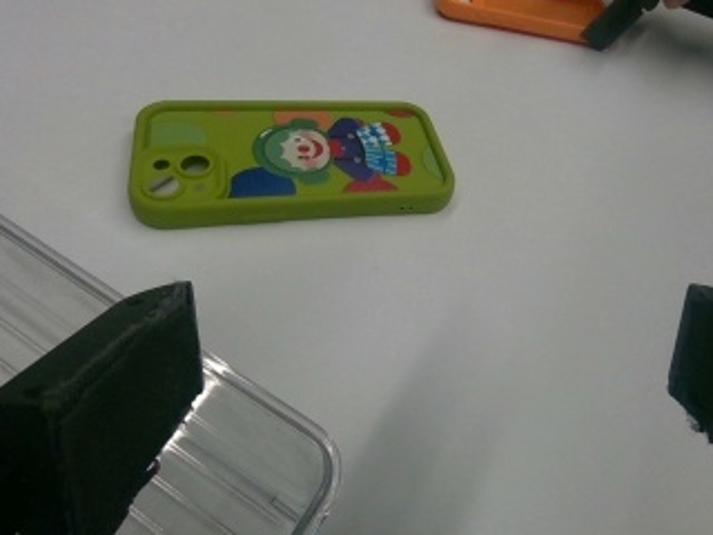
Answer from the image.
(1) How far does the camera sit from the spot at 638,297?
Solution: Approx. 223 mm
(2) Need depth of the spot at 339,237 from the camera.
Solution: Approx. 223 mm
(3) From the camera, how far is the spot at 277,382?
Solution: Approx. 177 mm
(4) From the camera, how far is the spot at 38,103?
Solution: Approx. 255 mm
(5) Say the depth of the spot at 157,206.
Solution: Approx. 207 mm
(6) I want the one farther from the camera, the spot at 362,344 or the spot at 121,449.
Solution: The spot at 362,344
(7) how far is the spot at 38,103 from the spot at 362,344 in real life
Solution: Approx. 209 mm
